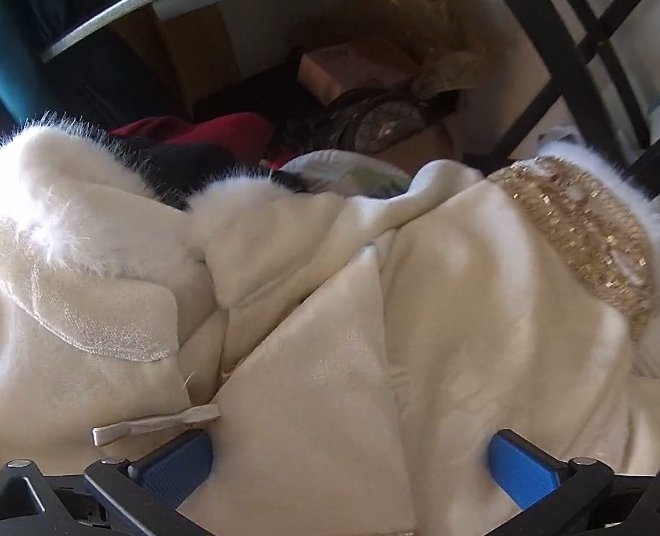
<question>distance camera the spot at (248, 190)
A. 163 mm
B. 85 mm</question>
<answer>A</answer>
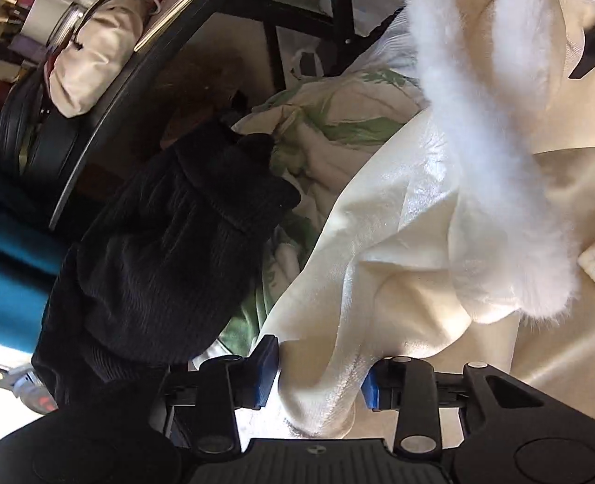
<question>distance camera the spot at (244, 252)
A. 244 mm
B. 72 mm
C. 133 mm
D. 39 mm</question>
<answer>A</answer>
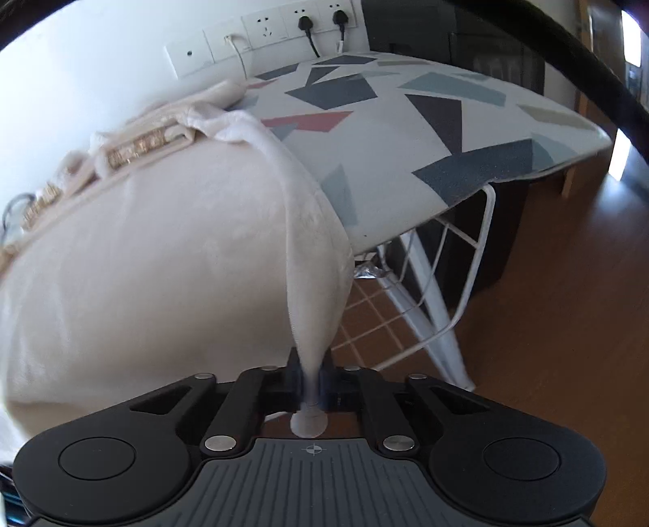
<question>distance camera the spot at (248, 392)
A. 50 mm
B. 80 mm
C. 31 mm</question>
<answer>B</answer>
